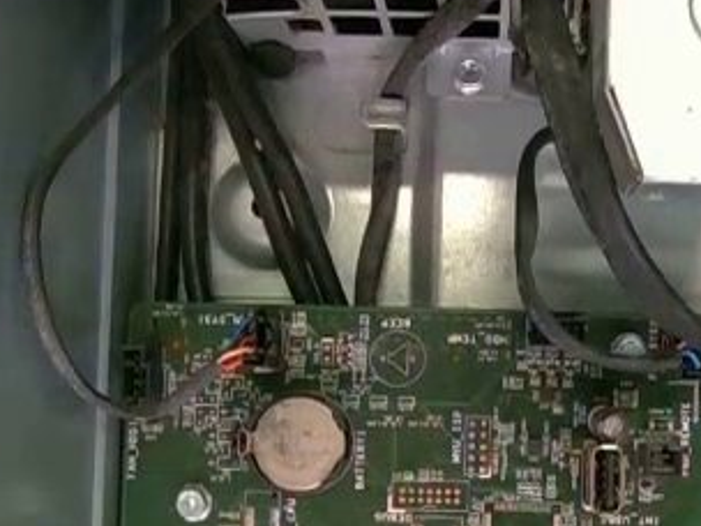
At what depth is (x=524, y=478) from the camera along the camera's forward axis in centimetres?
19.3

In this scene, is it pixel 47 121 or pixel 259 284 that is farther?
pixel 259 284

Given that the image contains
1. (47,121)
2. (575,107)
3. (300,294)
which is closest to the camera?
(575,107)

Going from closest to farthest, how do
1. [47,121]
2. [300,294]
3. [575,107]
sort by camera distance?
[575,107], [47,121], [300,294]

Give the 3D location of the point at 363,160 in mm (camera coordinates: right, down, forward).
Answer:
(4, -24, 226)

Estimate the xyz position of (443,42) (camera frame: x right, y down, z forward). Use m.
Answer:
(0.021, -0.048, 0.207)

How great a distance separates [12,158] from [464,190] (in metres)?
0.098

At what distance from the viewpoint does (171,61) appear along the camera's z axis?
9.08 inches

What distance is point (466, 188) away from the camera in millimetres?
219

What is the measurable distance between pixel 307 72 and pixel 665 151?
0.418 feet

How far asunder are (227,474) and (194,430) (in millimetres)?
12

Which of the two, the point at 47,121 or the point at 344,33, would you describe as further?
the point at 344,33

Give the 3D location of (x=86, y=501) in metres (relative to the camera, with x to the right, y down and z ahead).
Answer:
(-0.055, 0.050, 0.195)

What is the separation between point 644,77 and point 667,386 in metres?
0.092

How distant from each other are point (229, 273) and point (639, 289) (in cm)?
11.2

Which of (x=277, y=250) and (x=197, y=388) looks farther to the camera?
(x=277, y=250)

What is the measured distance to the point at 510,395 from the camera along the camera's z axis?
196 millimetres

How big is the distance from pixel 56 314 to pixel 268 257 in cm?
5.6

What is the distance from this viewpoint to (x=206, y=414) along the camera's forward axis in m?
0.205

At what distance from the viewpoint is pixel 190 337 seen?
0.682 ft

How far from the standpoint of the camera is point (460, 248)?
0.217 meters

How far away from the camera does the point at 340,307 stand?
205 millimetres

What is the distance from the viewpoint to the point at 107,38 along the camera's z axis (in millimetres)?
209
